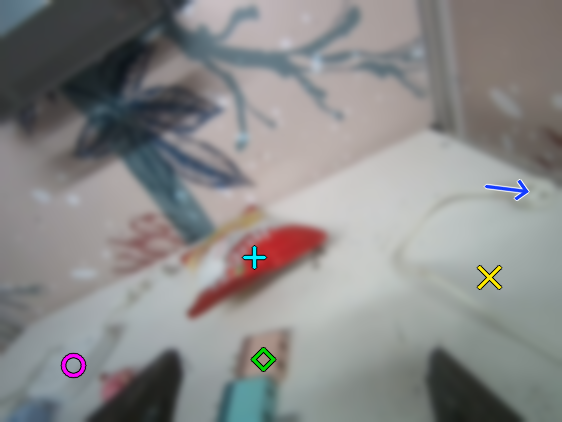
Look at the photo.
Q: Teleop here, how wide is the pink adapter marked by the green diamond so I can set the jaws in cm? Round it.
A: 5 cm
